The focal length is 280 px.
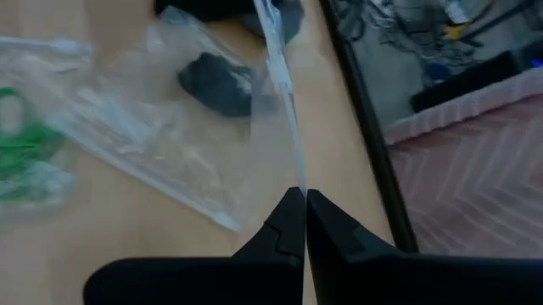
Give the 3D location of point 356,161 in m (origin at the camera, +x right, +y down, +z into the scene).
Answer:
(0.108, 0.010, 0.360)

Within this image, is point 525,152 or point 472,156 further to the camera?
point 472,156

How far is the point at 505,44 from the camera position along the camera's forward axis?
242.9 cm

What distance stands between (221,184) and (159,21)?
0.557 ft

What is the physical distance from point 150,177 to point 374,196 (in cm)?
27.2

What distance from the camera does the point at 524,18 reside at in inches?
90.50

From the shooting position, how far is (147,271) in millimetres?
36

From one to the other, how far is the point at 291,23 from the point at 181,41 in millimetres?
123

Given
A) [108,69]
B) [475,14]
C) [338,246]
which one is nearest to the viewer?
[338,246]

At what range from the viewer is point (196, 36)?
28.0 centimetres

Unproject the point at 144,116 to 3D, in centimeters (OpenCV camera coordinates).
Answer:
(-11.1, -3.2, 23.6)

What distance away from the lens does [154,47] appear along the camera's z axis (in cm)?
25.8

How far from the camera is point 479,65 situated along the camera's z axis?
1444 mm

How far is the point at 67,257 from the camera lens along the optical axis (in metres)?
0.19

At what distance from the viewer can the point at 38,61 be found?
0.677 ft

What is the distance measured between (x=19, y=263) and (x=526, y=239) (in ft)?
3.33

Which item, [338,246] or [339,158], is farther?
[339,158]
